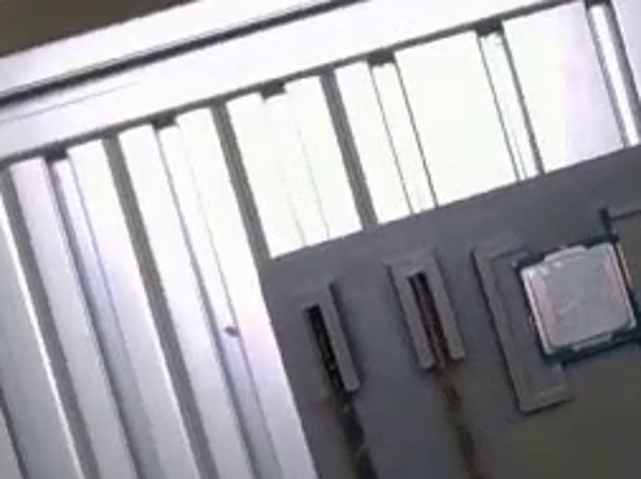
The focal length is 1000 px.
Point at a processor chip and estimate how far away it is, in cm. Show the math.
Pixel: (576, 292)
Edge pixels: (529, 313), (627, 285)
Apparent span = √((627 - 529)² + (313 - 285)²) = 102 px
Actual span ≈ 3.4 cm
Depth = focal length × actual span / apparent span = 1000 × 3.4 / 102 = 33.3 cm
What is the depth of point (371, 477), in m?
0.350
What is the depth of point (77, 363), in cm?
35.4
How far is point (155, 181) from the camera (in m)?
0.353
